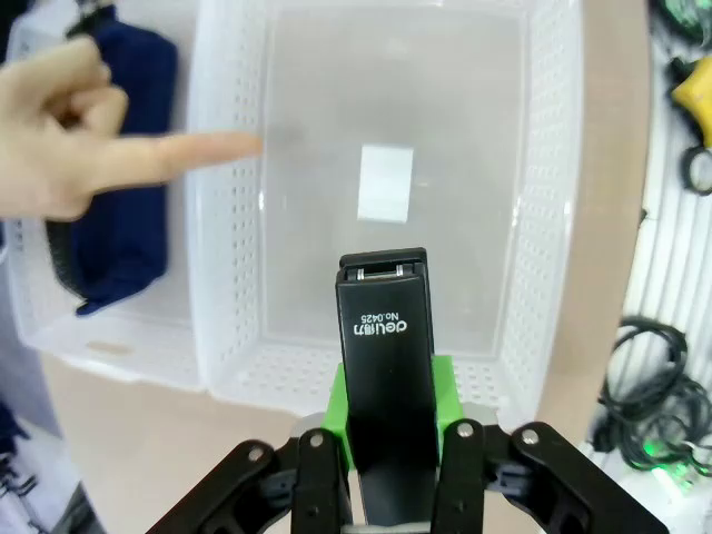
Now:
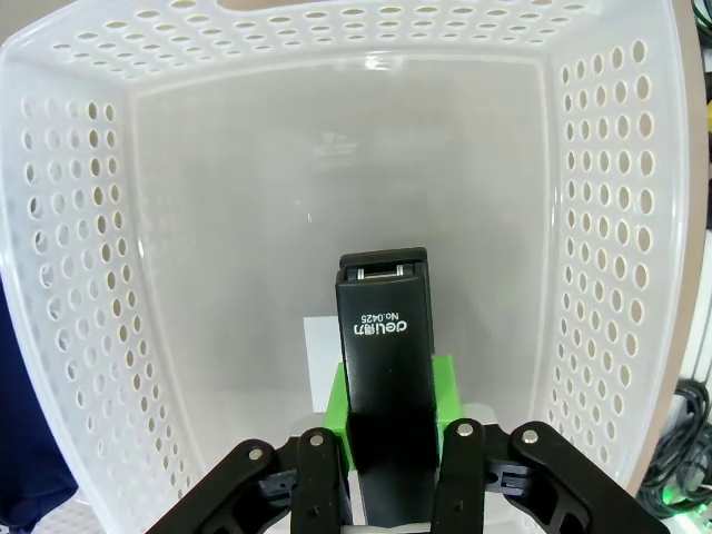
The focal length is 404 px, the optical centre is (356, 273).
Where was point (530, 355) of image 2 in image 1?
[507, 197]
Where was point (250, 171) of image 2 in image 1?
[342, 58]
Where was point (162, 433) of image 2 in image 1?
[246, 220]
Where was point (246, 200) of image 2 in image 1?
[336, 74]
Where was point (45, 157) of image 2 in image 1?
[228, 20]
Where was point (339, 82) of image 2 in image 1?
[399, 17]
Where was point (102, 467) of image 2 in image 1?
[208, 211]
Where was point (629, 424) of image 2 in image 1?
[562, 208]
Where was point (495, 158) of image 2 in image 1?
[487, 67]
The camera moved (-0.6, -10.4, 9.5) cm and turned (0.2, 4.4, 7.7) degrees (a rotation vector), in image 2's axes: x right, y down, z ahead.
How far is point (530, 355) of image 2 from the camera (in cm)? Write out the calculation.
Match in image 1: (507, 197)
Lens distortion: too large to triangulate
Depth by eye: about 17.9 cm
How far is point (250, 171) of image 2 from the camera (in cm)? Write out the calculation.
Match in image 1: (342, 58)
Lens distortion: too large to triangulate
Depth by eye: about 16.1 cm
